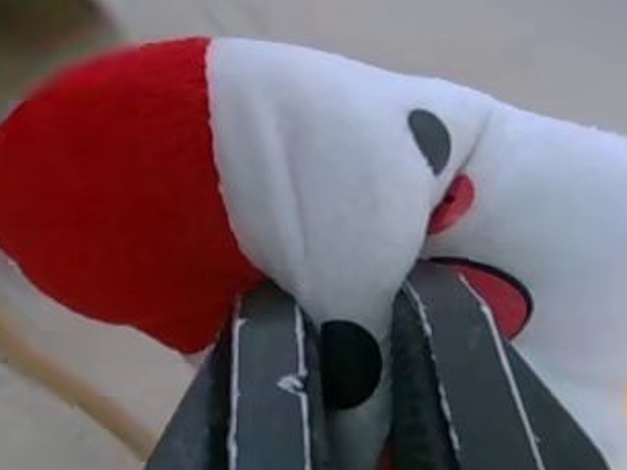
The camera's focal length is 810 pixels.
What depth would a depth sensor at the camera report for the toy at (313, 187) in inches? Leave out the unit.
3
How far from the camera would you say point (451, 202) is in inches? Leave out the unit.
4
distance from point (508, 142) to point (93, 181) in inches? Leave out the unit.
2
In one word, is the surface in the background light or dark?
Light
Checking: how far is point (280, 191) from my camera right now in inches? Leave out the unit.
3
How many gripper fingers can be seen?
Two
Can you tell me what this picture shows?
A gripper with two dark fingers is pinching a soft white plush toy that has a red end and a face with dark oval eyes.
